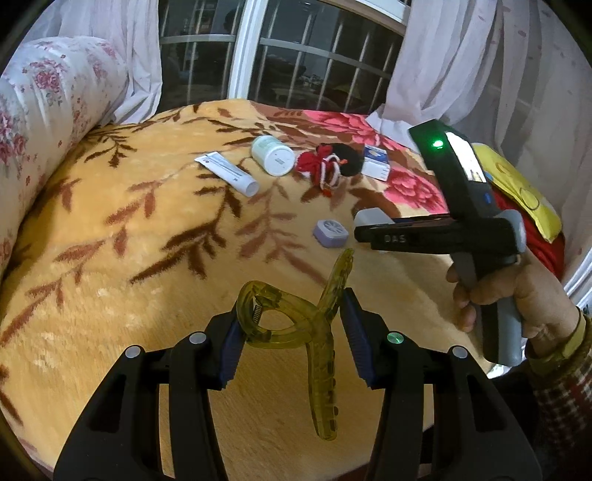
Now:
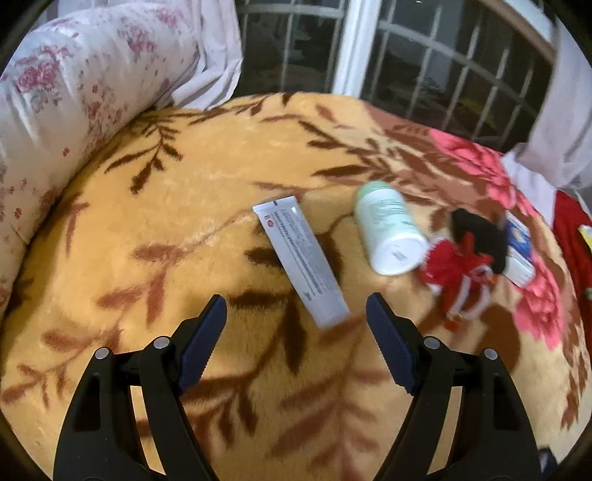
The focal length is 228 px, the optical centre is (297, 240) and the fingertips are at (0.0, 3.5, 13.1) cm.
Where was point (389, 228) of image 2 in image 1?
[269, 147]
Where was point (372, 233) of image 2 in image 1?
[262, 153]
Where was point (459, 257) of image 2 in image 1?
[315, 155]
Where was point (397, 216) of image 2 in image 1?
[273, 142]
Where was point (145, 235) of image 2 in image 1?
[132, 182]
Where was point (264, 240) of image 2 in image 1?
[205, 170]
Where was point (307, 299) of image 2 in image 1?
[235, 181]
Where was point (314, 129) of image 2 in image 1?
[219, 123]
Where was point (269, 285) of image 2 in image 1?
[214, 184]
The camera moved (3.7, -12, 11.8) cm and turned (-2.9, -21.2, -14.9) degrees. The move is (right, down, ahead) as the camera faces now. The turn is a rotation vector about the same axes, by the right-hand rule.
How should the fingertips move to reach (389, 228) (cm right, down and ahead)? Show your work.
Match in image 1: (269, 147)
Lens distortion: too large to triangulate
Depth ≈ 14.8 cm
Right of the camera ≈ 6.3 cm
Down from the camera ≈ -0.8 cm
Offset = (right, down, depth) - fingertips = (6.3, -0.8, 14.8) - (0.0, 3.5, 13.1) = (6.3, -4.3, 1.7) cm
Between the fingers? no
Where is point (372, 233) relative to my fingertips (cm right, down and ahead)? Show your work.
Match in image 1: (262, 153)
Lens distortion: too large to triangulate
Depth ≈ 15.7 cm
Right of the camera = (x - centre x) * depth / focal length = (372 - 297) * 15.7 / 228 = 5.2 cm
Down from the camera = (y - centre y) * depth / focal length = (233 - 240) * 15.7 / 228 = -0.5 cm
Offset = (right, down, depth) - fingertips = (5.2, -0.5, 15.7) - (0.0, 3.5, 13.1) = (5.2, -4.0, 2.6) cm
Between the fingers? no
